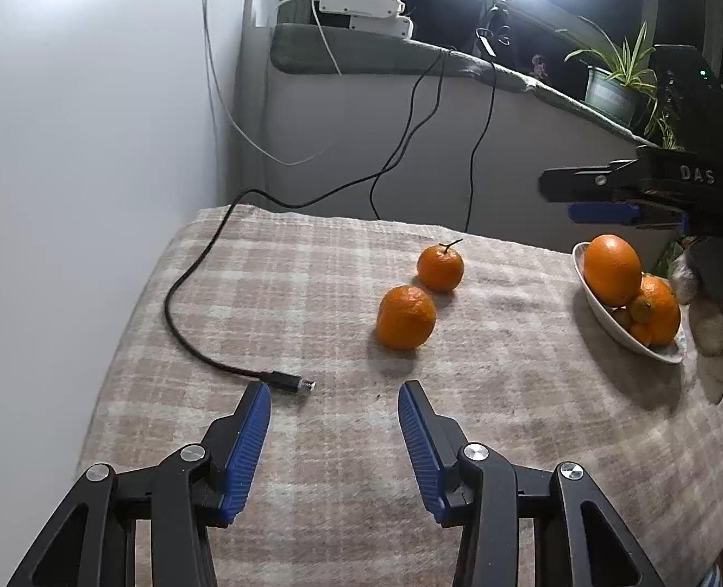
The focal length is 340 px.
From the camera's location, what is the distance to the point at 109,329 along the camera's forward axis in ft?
0.53

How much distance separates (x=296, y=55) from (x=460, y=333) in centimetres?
44.8

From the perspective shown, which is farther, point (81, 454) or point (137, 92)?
point (137, 92)

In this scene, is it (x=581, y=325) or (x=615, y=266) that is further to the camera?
(x=581, y=325)

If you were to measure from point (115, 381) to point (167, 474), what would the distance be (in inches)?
5.31

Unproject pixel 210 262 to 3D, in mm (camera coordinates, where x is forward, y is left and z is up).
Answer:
(242, 118, 25)

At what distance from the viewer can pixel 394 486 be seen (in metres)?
0.14

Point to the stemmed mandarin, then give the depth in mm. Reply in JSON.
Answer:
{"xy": [441, 267], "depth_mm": 251}

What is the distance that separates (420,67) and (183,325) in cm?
48.8

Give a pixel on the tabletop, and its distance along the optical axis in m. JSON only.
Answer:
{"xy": [319, 507], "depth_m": 0.129}

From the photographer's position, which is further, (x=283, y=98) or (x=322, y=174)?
(x=322, y=174)

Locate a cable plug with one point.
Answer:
(289, 383)

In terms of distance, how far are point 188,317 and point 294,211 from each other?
424 millimetres

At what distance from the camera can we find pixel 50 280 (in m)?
0.11

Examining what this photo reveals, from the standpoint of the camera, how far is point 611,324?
0.774ft

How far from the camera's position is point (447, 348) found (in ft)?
0.72

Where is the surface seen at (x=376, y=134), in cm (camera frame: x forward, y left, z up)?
(50.8, -2.8, 26.1)

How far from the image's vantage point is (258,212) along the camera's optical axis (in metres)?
0.30

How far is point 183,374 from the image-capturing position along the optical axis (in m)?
0.17

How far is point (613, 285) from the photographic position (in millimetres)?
246

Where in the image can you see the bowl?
[625,339]
